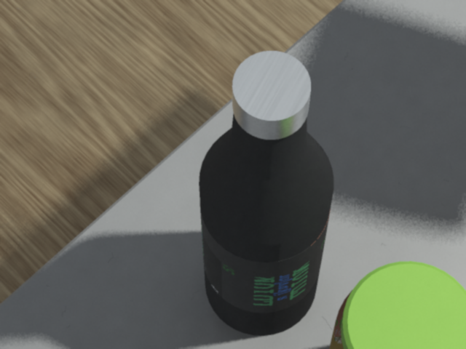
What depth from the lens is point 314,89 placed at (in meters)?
0.777

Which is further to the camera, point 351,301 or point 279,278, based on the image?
point 279,278

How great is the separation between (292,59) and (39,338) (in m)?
0.266

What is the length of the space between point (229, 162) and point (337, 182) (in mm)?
194

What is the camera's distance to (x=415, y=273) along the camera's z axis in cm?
59.9

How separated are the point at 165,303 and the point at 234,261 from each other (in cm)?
11.4

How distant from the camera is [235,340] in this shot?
2.356ft

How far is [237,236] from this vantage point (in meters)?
0.593

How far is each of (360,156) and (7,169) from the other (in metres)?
0.732

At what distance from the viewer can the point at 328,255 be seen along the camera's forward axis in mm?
737

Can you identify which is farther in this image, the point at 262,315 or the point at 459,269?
the point at 459,269

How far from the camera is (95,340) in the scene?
2.356ft

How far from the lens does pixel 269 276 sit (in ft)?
2.072

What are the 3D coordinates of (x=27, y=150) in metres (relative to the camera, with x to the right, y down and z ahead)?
(-0.216, -0.026, 1.433)

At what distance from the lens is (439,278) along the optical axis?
0.598 metres

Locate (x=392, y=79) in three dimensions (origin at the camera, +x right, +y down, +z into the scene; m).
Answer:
(0.091, -0.054, 0.780)

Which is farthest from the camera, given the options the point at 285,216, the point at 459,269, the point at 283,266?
the point at 459,269

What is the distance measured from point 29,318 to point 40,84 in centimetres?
76.7

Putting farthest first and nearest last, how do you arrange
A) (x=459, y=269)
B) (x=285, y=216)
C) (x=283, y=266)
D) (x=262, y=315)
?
(x=459, y=269) > (x=262, y=315) > (x=283, y=266) > (x=285, y=216)

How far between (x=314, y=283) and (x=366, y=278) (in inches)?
3.64

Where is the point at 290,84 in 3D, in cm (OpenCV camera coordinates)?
(2.2, -3.4, 51.9)

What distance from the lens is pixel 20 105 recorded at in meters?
1.454
